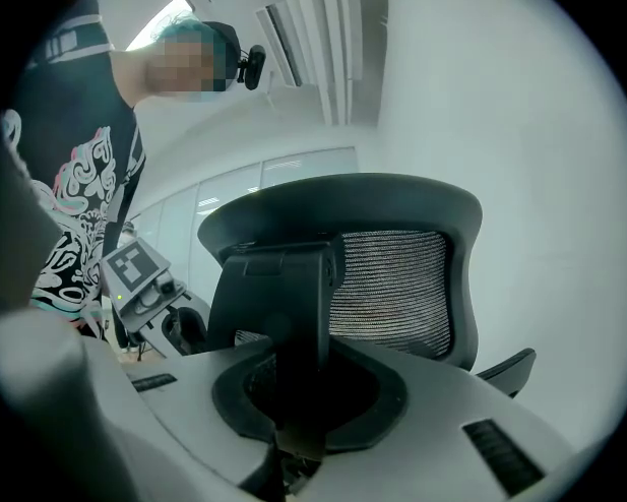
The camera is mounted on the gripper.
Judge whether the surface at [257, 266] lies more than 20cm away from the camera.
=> nope
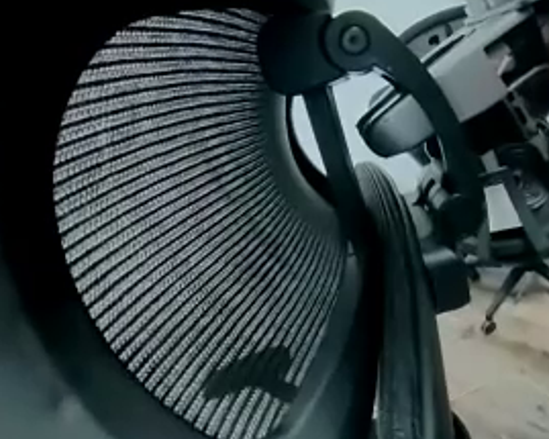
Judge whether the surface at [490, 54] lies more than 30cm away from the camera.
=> nope
